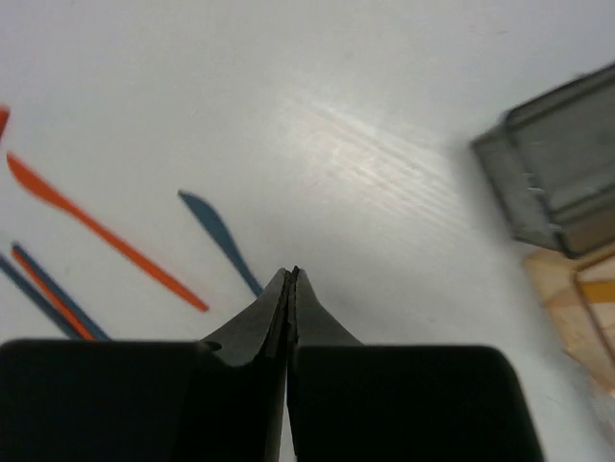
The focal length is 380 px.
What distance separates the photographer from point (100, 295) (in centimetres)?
27.8

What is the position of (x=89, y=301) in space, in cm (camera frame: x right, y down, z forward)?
(-16.3, 4.9, 27.9)

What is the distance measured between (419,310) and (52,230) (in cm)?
27.4

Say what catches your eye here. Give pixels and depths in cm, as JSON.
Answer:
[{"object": "smoky grey bin", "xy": [552, 173], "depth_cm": 19.0}, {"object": "blue knife", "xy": [219, 241], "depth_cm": 26.7}]

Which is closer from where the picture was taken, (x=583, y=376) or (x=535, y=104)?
(x=535, y=104)

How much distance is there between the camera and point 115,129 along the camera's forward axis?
269 millimetres

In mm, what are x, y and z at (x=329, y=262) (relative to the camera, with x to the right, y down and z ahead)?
(15, 18, 260)

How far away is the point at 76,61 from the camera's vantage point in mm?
269

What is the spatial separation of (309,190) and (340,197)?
0.022m

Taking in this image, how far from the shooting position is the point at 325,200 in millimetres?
258

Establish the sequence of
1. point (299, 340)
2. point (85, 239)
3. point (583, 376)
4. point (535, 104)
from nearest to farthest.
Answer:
point (299, 340) → point (535, 104) → point (583, 376) → point (85, 239)

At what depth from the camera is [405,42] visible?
24.6cm

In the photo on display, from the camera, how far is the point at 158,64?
0.264 meters

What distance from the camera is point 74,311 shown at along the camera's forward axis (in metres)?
0.281

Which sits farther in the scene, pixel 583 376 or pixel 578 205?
pixel 583 376

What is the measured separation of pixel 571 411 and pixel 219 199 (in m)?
0.279

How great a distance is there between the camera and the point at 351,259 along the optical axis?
0.258m

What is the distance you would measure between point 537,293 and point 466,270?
0.160 ft
